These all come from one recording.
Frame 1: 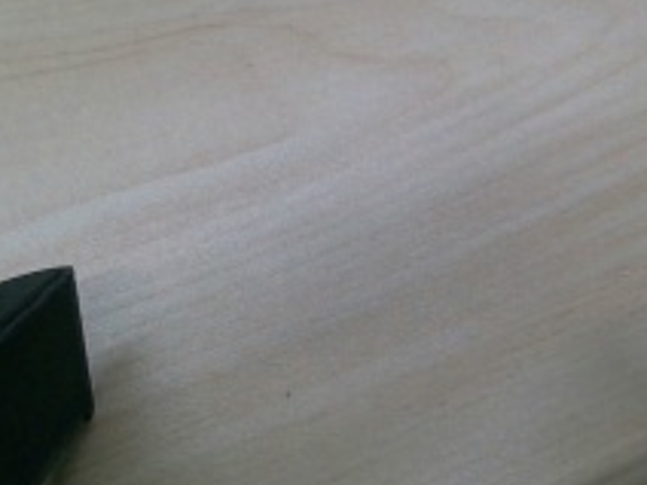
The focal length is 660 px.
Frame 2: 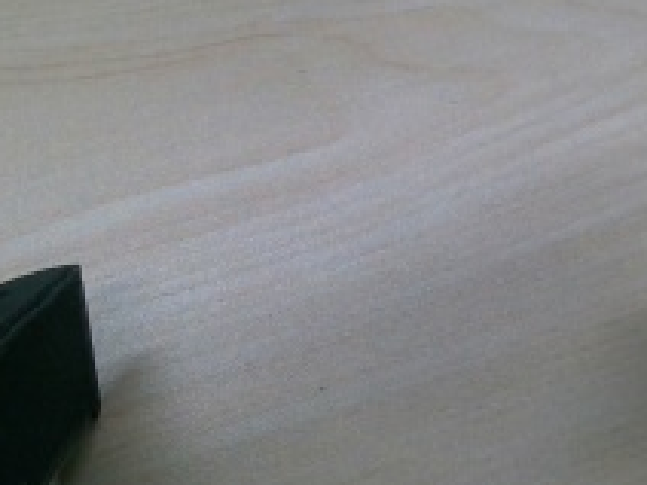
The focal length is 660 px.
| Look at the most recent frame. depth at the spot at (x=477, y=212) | 11.3 cm |
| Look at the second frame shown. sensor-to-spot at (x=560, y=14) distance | 13.3 cm |
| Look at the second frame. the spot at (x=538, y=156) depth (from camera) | 11.8 cm |
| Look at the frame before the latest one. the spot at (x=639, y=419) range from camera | 10.0 cm |
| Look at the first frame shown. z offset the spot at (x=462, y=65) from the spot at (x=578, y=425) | 2.7 cm |
